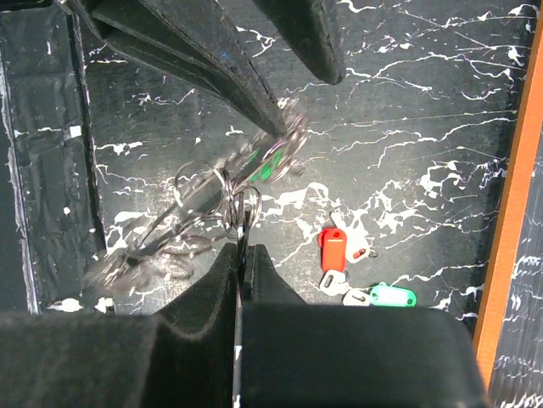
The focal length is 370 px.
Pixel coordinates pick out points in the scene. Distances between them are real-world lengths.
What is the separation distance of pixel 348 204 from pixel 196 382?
31.6cm

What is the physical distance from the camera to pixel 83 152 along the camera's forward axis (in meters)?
0.340

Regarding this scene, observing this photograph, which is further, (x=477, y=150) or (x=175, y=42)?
(x=477, y=150)

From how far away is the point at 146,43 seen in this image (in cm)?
13.8

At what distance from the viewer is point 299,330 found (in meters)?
0.032

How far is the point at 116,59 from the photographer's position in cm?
33.7

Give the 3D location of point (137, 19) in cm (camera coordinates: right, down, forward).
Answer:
(-4.4, -6.0, 11.9)

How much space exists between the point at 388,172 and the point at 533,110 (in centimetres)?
14.3

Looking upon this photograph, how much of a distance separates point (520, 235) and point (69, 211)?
0.442 meters

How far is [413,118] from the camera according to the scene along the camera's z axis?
1.178 ft

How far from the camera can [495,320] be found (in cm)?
35.1

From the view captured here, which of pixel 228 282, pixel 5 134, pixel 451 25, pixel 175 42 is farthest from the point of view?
pixel 451 25

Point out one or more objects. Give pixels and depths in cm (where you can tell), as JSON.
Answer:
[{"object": "small silver split ring", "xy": [243, 204]}, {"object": "green-tagged key", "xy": [392, 295], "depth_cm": 36.0}, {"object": "red key", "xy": [333, 249], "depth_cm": 34.9}]

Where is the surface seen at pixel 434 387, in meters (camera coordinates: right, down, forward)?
(0.013, 0.015, 0.030)

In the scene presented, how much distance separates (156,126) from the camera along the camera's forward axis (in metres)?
0.342

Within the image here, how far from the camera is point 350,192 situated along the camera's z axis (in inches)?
14.07

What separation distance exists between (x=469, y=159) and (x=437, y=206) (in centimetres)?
5.7

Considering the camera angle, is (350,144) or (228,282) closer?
(228,282)
